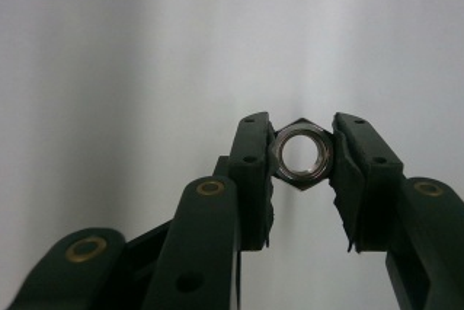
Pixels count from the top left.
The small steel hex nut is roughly 21 millimetres across.
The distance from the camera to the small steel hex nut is 102 millimetres.
